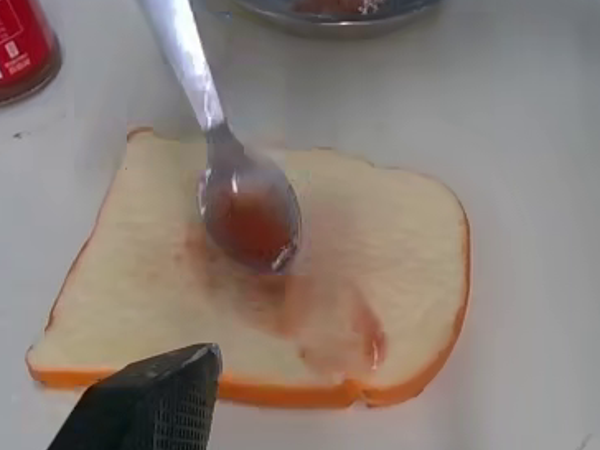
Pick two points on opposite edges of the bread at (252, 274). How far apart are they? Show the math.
Actual size ~ 13.4 cm
Edges: (77, 256), (468, 297)
Size in pixels = sqrt((468 - 77)**2 + (297 - 256)**2) = 393 px
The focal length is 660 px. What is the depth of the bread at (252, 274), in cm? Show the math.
Depth = focal length * actual size / size in pixels = 660 * 13.4 / 393 = 22.5 cm
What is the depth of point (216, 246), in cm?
22.5
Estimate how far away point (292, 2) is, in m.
0.320
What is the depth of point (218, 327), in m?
0.208
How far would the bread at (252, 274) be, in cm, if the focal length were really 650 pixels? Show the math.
Depth = focal length * actual size / size in pixels = 650 * 13.4 / 393 = 22.2 cm
